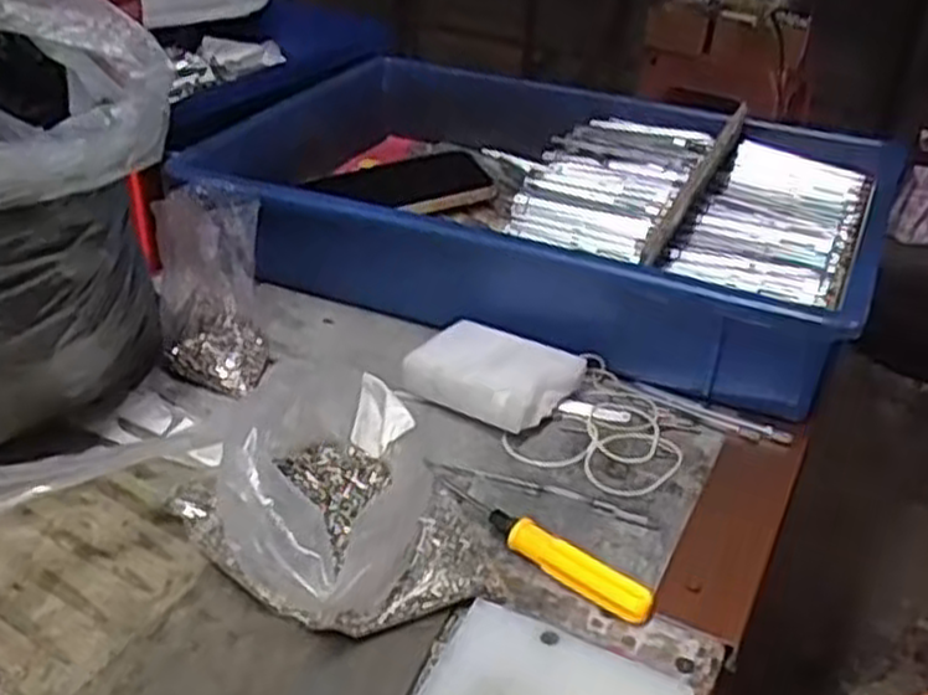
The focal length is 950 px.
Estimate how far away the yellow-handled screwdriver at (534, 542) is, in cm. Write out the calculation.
Edge pixels: (439, 478), (653, 606)
Real size across the line of sight: about 11.3 cm
Size in the image = sqrt((653 - 439)^2 + (606 - 478)^2) = 249 px
Distance from the camera = focal length * real size / size in the image = 950 * 11.3 / 249 = 43.1 cm
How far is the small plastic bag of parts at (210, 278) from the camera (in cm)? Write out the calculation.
Edge pixels: (204, 185), (219, 393)
Real size across the line of sight: about 11.7 cm
Size in the image = sqrt((219 - 204)^2 + (393 - 185)^2) = 209 px
Distance from the camera = focal length * real size / size in the image = 950 * 11.7 / 209 = 53.2 cm
